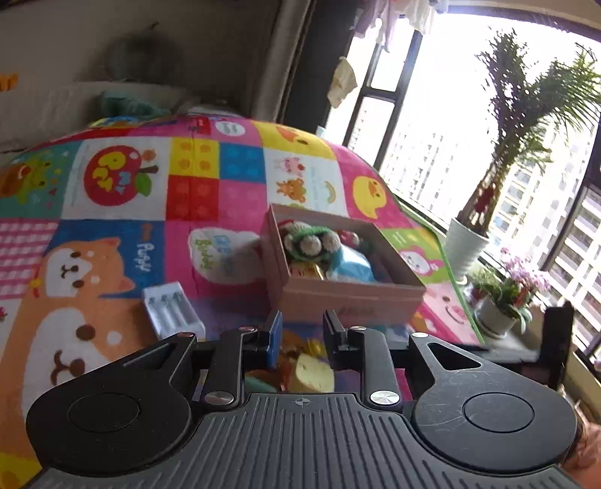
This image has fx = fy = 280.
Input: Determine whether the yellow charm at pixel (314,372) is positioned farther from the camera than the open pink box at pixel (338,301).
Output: no
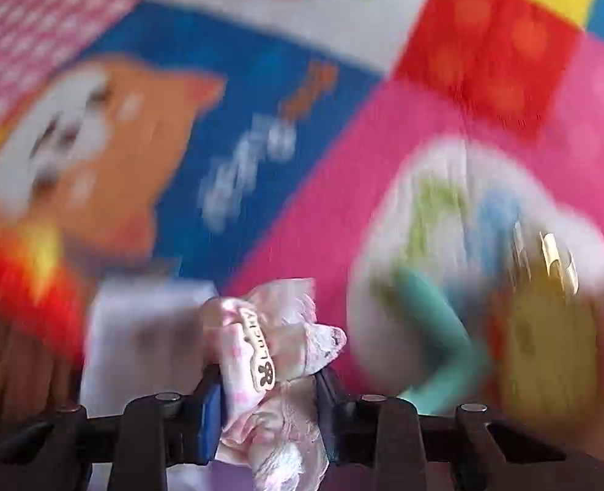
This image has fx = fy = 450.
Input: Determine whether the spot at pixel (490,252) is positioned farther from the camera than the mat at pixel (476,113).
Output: no
